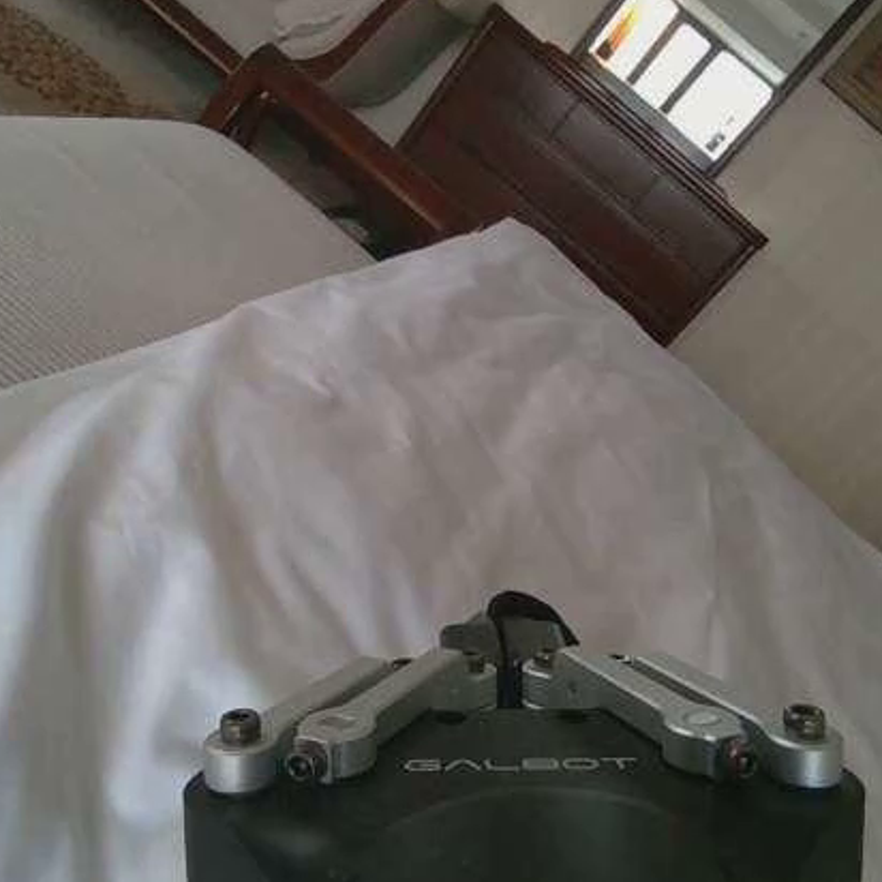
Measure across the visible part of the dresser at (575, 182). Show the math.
Actual span: about 113.4 cm
Edges: (447, 74), (709, 294)
Span in pixels = sqrt((709 - 447)^2 + (294 - 74)^2) = 342 px
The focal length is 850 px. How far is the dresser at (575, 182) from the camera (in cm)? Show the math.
Depth = focal length * actual span / span in pixels = 850 * 113.4 / 342 = 281.8 cm
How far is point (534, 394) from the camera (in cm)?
82.3
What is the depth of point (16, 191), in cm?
82.9
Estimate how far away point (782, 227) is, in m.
3.12
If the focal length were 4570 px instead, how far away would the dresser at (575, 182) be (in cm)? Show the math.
Depth = focal length * actual span / span in pixels = 4570 * 113.4 / 342 = 1515.3 cm
